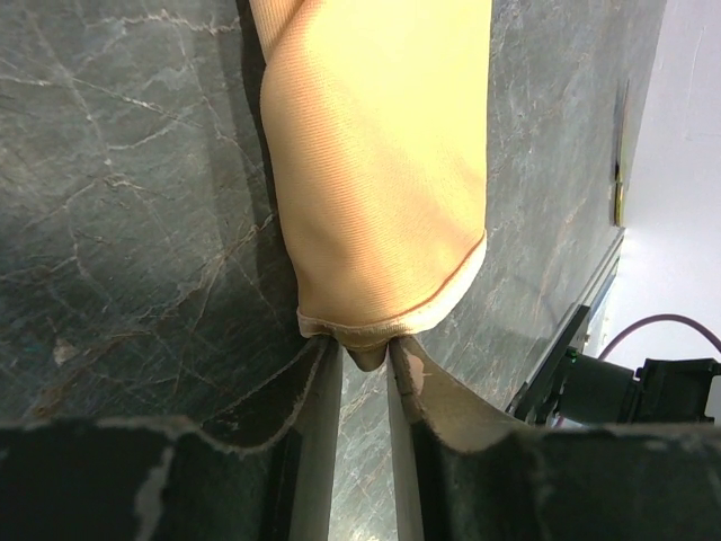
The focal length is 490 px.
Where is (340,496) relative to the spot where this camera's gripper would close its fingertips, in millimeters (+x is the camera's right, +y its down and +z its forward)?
(-8, 66, 34)

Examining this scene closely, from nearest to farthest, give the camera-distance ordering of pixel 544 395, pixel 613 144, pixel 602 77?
1. pixel 602 77
2. pixel 544 395
3. pixel 613 144

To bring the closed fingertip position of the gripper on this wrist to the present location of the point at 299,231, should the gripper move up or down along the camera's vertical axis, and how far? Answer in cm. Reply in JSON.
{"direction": "up", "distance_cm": 2.8}

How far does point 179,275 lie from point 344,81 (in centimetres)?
5.3

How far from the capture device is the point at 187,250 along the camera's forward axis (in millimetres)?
103

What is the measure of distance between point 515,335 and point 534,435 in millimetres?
315

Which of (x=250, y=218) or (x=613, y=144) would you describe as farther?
(x=613, y=144)

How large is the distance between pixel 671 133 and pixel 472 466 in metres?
0.668

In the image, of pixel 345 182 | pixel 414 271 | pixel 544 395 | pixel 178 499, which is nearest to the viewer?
pixel 178 499

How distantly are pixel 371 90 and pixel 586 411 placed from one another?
409 mm

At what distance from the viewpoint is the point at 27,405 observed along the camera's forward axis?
0.084 metres

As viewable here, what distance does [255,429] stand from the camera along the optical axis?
7.2 cm

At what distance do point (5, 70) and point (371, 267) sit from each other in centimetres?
7.7

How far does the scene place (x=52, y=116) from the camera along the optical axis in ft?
0.252

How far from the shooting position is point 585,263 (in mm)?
479

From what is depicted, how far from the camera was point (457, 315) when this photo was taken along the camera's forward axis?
9.25 inches

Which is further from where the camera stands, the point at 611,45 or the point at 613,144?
the point at 613,144

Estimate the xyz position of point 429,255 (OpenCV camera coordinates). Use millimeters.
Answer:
(19, -4, 131)

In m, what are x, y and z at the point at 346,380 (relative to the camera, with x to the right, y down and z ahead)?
(-0.005, 0.038, 0.167)

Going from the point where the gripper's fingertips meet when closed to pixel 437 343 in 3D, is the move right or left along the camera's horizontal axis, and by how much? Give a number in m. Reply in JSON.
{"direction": "right", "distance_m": 0.035}

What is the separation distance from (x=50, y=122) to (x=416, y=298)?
8.8 centimetres

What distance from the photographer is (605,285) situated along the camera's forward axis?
0.637 m

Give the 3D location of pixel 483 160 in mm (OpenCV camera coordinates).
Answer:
(38, -34, 149)

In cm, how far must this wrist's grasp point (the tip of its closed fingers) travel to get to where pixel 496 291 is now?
14.6

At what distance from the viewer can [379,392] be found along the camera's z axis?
7.41 inches

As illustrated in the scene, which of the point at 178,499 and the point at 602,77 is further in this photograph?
the point at 602,77

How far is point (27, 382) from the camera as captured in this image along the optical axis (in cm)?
8.3
